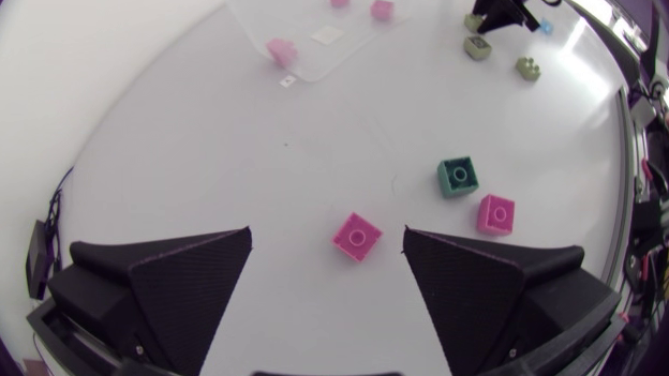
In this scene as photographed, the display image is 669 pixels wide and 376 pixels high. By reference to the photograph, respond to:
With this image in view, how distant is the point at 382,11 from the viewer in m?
0.298

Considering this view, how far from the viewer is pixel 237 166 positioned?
10.18 inches

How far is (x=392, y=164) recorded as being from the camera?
0.775 ft

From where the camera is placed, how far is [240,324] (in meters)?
0.200

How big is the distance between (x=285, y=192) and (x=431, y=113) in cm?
18.2

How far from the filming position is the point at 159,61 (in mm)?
386

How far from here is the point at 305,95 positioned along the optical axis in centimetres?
27.9

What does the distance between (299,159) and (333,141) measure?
4.0 centimetres

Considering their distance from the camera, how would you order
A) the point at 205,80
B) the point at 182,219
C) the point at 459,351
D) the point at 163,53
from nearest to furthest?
the point at 459,351
the point at 182,219
the point at 205,80
the point at 163,53

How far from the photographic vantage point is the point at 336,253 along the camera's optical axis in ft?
0.705

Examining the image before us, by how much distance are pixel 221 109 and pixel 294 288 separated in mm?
245

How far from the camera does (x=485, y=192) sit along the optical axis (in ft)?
0.699

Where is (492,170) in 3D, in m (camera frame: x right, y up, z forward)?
(0.168, 0.015, 0.219)

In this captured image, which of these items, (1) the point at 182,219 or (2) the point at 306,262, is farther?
(1) the point at 182,219

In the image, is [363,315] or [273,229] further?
[273,229]

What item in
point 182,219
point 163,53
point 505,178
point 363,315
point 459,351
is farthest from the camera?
point 163,53

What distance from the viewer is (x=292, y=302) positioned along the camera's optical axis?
20.4cm

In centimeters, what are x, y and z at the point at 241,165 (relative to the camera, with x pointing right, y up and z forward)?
(-10.4, 2.4, 25.8)

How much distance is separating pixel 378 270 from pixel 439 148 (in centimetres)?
13.7

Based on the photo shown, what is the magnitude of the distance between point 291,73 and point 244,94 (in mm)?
69

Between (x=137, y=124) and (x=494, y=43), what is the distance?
634 millimetres

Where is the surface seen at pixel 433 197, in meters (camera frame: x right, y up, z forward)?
(0.095, -0.010, 0.219)

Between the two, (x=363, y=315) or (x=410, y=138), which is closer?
(x=363, y=315)
